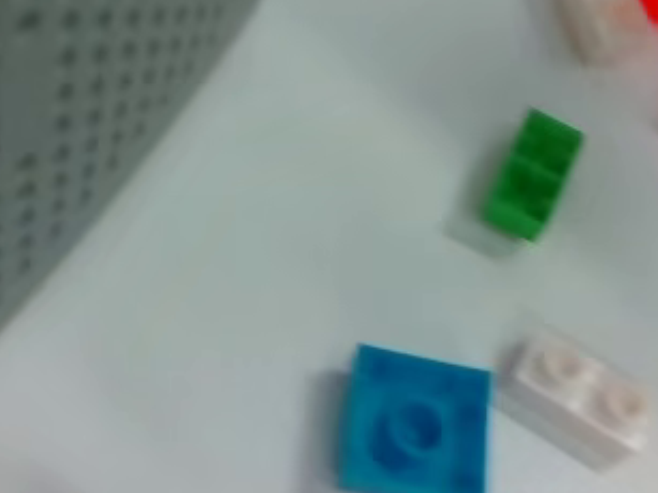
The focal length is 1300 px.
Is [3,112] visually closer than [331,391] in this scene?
Yes

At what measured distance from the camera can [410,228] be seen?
1.089 ft

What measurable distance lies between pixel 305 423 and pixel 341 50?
107 mm

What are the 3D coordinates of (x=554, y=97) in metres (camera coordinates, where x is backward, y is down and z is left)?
(-0.362, -0.041, -0.061)

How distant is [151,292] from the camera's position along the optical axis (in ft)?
1.007

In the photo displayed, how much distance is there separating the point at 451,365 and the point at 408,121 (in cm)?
7.5

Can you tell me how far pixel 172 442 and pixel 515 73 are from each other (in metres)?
0.144

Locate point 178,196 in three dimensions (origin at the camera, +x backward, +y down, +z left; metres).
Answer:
(-0.320, -0.012, 0.037)

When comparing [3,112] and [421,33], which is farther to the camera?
[421,33]

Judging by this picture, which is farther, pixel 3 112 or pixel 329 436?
pixel 329 436

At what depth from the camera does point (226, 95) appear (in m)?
0.337

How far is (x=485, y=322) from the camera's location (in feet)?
1.066

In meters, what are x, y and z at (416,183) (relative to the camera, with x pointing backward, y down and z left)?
(-0.338, -0.016, -0.023)

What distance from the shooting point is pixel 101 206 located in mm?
295

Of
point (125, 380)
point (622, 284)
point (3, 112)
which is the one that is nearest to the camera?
point (3, 112)

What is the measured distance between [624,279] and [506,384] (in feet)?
0.157

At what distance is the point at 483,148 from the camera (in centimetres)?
34.8

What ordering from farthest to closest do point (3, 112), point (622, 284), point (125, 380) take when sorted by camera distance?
point (622, 284), point (125, 380), point (3, 112)

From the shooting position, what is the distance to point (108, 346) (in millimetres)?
298

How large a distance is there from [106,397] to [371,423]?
0.197ft

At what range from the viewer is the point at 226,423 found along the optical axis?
0.974 feet

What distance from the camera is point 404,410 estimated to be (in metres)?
0.299
